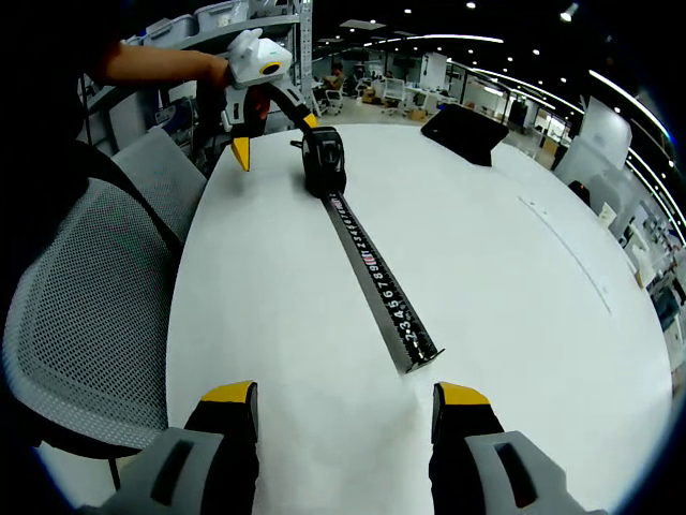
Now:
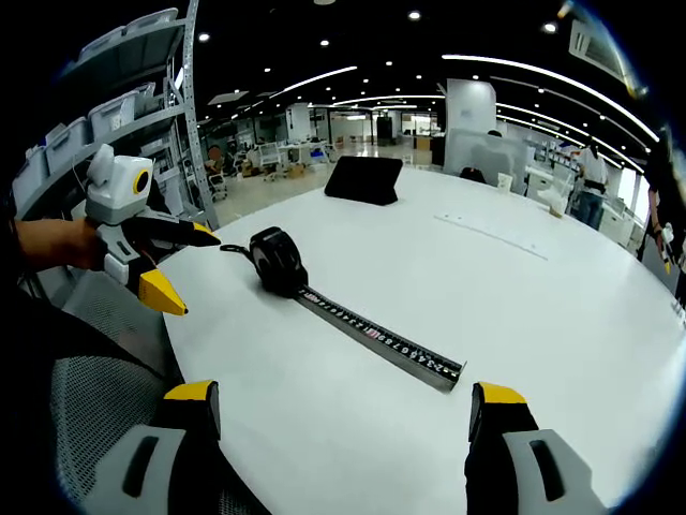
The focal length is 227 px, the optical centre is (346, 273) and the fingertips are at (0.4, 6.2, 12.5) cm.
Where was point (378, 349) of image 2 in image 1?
[363, 279]
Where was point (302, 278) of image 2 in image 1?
[339, 183]
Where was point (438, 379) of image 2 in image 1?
[402, 351]
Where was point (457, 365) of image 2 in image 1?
[432, 347]
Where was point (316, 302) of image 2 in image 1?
[338, 208]
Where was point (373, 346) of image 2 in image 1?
[360, 273]
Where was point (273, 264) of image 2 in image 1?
[312, 157]
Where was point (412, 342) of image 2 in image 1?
[401, 291]
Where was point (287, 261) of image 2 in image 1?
[325, 159]
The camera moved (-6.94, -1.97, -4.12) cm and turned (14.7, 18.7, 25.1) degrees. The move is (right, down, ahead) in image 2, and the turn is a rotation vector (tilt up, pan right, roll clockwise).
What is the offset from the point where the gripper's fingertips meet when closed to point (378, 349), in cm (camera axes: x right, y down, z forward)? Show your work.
Match in image 1: (363, 279)
Lens distortion: small
Without the rotation = (363, 279) rotated by (-14.7, -18.7, -25.1) degrees = (303, 347)
Parallax in x = 303 - 378 = -75 px
Pixels from centre = 303 - 346 = -43 px
Depth = (focal length * move right - pixels from centre * move ahead) / parallax = (227 * (-6.94) - (-43) * (-4.12)) / (-75) = (-1575.38 - 177.16) / (-75) = -1752.54 / (-75) = 23.4 cm
Right of the camera ~ 3.6 cm
Down from the camera ~ 8.2 cm
From the fingertips = (right, down, depth) - fingertips = (3.6, 8.2, 23.4) - (0.4, 6.2, 12.5) = (3.2, 2.0, 10.9) cm
Between the fingers? no
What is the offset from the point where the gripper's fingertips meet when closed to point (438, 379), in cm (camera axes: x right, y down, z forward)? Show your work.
Match in image 1: (402, 351)
Lens distortion: too large to triangulate
Depth ~ 18.9 cm
Right of the camera ~ 8.9 cm
Down from the camera ~ 10.1 cm
From the fingertips = (right, down, depth) - fingertips = (8.9, 10.1, 18.9) - (0.4, 6.2, 12.5) = (8.5, 3.9, 6.4) cm
Between the fingers? no
